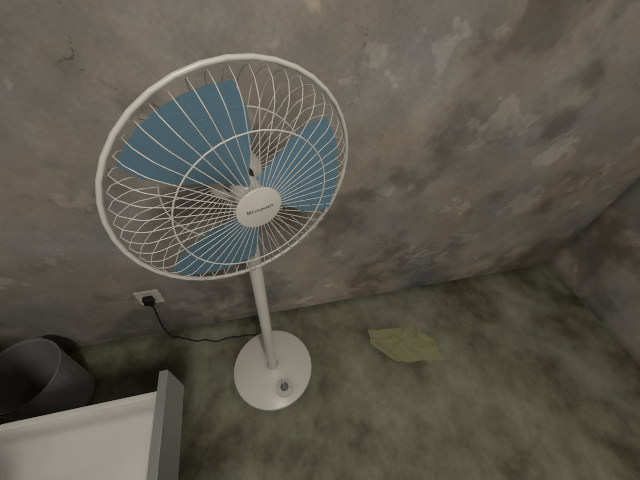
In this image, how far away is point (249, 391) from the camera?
46.50 inches

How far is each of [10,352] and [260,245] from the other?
0.924 m

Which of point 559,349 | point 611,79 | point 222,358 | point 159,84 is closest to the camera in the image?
point 159,84

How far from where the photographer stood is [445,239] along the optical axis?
1.300m

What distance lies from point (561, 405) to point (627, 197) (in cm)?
96.4

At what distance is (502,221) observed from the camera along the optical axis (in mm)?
1296

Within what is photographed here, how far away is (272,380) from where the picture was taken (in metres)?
1.201

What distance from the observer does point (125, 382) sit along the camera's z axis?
1195 millimetres

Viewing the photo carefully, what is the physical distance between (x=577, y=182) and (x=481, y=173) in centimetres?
51.5

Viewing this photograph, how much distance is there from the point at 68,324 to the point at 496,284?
200.5 cm

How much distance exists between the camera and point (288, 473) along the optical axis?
103.5 cm

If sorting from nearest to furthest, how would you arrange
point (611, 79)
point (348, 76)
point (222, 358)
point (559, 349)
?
point (348, 76)
point (611, 79)
point (222, 358)
point (559, 349)

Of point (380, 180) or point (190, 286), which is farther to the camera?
point (190, 286)

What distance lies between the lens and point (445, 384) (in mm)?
1262

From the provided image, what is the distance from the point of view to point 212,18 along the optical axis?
55.1 centimetres

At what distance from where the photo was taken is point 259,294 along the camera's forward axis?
782mm

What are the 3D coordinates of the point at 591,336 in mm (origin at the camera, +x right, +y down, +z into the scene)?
(1334, 474, 1450)

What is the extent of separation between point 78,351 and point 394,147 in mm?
1513

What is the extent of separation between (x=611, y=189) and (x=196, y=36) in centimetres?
170.2

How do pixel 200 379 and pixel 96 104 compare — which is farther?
pixel 200 379

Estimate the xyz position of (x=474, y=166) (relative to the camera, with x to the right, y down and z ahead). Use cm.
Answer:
(52.4, -24.9, 100.1)

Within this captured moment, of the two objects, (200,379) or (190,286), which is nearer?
(190,286)

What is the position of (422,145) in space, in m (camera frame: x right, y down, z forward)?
(0.307, -0.283, 0.885)
